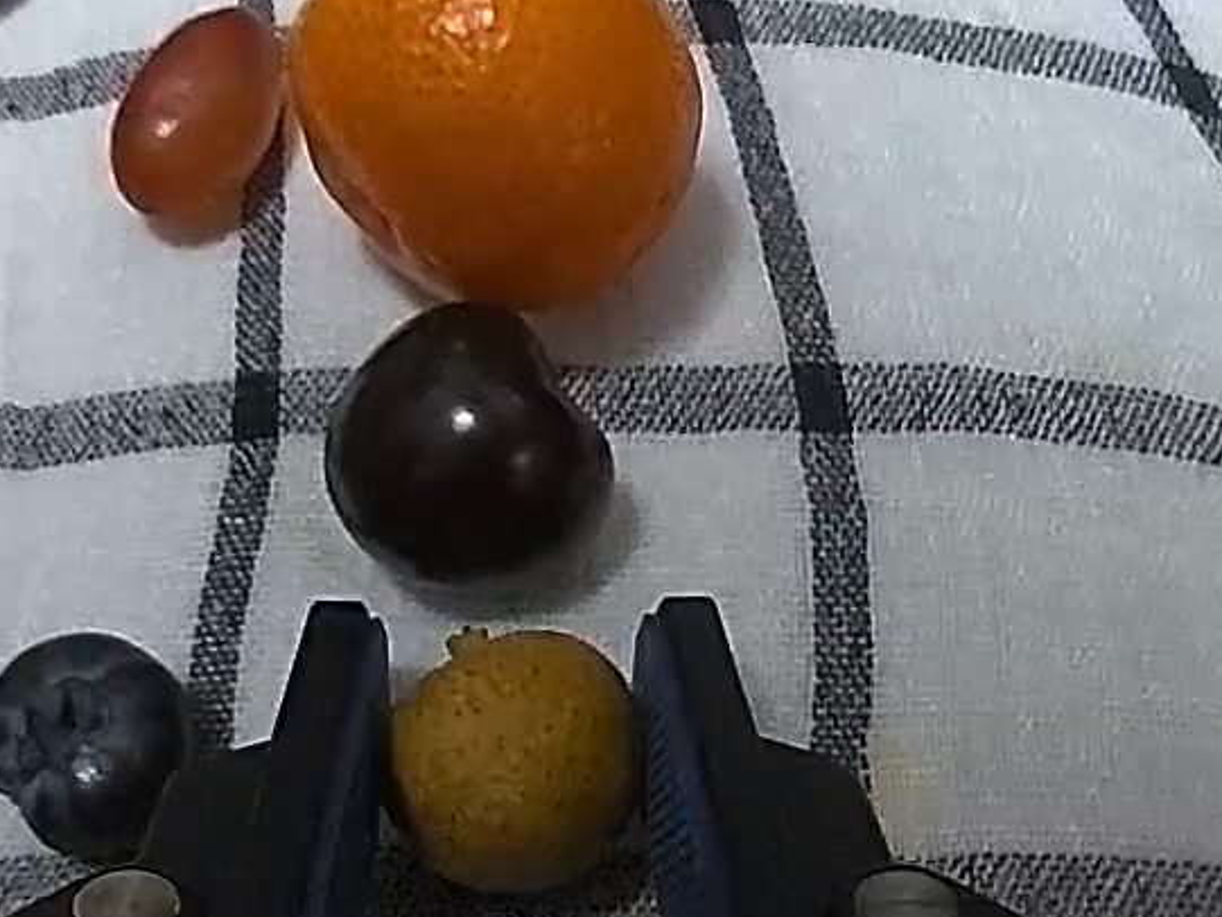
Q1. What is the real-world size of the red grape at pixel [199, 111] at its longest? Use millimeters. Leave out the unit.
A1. 28

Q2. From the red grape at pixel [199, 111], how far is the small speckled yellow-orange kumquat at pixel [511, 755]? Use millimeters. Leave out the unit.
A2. 87

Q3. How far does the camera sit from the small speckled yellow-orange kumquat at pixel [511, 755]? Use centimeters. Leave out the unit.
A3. 10.7

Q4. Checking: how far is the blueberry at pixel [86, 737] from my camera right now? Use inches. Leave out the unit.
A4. 4.7

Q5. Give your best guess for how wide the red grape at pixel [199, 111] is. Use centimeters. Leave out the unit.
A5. 1.9

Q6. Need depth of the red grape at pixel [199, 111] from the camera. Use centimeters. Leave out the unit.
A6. 16.1

